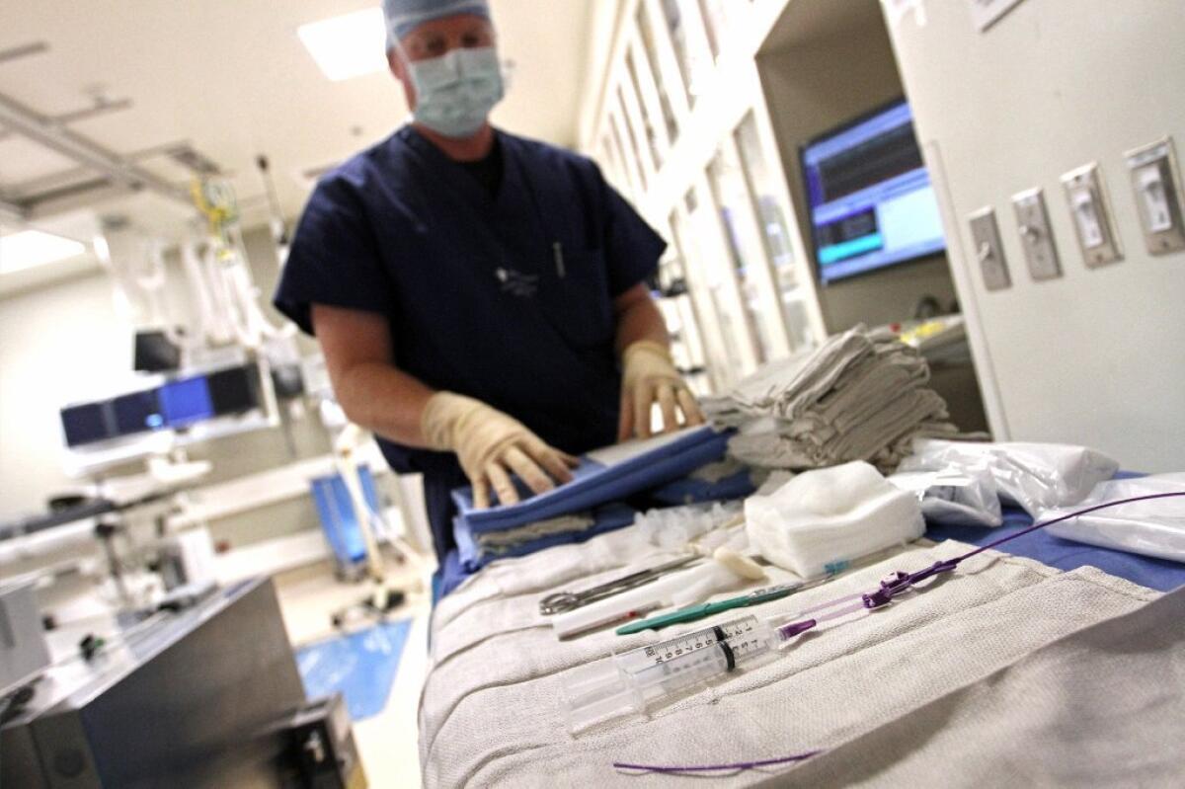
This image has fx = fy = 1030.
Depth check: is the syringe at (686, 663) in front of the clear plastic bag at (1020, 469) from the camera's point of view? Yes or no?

yes

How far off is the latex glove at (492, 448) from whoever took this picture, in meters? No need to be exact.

About 1.04 m.

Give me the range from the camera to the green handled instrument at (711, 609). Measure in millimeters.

Maybe 697 mm.

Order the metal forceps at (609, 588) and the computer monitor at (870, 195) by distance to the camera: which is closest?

the metal forceps

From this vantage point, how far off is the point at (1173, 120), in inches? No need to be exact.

33 in from the camera.

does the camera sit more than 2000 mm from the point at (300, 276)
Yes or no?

no

